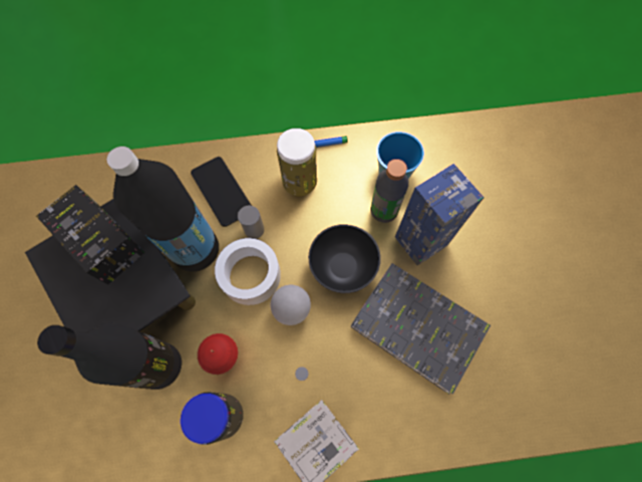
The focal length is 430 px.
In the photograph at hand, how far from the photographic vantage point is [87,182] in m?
0.844

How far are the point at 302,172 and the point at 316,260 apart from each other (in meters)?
0.156

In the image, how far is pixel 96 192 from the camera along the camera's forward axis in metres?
0.836

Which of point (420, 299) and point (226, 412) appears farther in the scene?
point (420, 299)

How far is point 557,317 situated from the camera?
2.431ft

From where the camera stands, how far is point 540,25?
184.9 centimetres

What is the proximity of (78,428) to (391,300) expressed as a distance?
1.782ft

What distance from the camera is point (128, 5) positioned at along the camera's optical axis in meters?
1.913

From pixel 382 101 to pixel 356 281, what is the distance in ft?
3.793

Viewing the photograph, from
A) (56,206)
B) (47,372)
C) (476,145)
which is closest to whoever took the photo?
(56,206)

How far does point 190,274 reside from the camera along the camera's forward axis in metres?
0.775

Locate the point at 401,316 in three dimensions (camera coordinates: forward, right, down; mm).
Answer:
(722, 135, 127)

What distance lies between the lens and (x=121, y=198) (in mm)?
543

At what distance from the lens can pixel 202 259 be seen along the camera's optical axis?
74.1 cm

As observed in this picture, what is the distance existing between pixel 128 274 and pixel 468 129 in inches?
27.42

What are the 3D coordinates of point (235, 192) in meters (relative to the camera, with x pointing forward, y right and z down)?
(0.824, -0.164, -0.093)

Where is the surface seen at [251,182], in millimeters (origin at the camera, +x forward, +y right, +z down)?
(841, -136, -114)

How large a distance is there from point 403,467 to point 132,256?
0.533 metres

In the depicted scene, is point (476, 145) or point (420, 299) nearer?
point (420, 299)

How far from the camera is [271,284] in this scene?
717 millimetres

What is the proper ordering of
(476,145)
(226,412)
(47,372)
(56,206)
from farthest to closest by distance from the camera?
(476,145)
(47,372)
(56,206)
(226,412)

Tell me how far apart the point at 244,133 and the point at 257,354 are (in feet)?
3.736

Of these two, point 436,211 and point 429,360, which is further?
point 429,360
